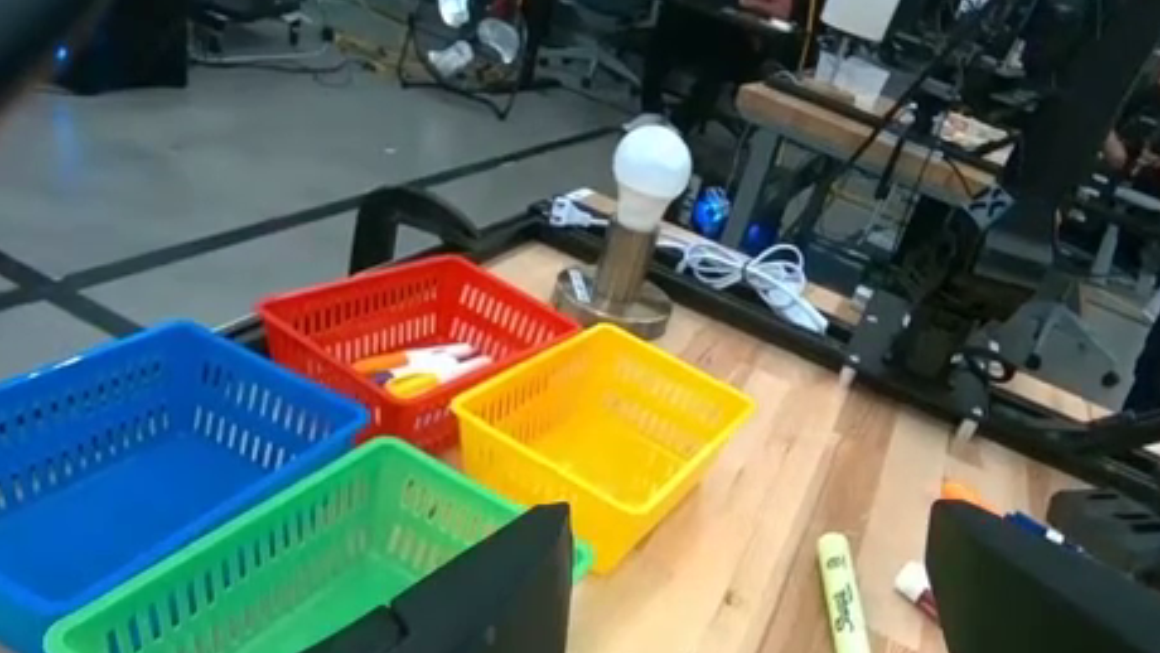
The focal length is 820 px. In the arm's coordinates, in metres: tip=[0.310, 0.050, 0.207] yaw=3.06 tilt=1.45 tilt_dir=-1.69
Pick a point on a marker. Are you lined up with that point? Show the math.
Marker: pixel (848, 631)
Spot straight below the gripper: below the image
Gap right in the image ≈ 0.127 m
Gap up in the image ≈ 0.223 m
Image right, in the arm's axes = (cos(yaw), sin(yaw)) = (cos(3.06), sin(3.06)) = (-0.997, 0.082)
Image up, in the arm's axes = (-sin(yaw), cos(yaw)) = (-0.082, -0.997)
Move = gap right · image right + gap up · image up = 0.127 · (-0.997, 0.082) + 0.223 · (-0.082, -0.997) = (-0.145, -0.212) m
Target = tip + move = (0.310, 0.050) + (-0.145, -0.212) = (0.165, -0.162) m
Length of the move = √((-0.145)² + (-0.212)²) = 0.257 m
Lined up (within 0.02 m)? 0.257 ≥ 0.02, so no
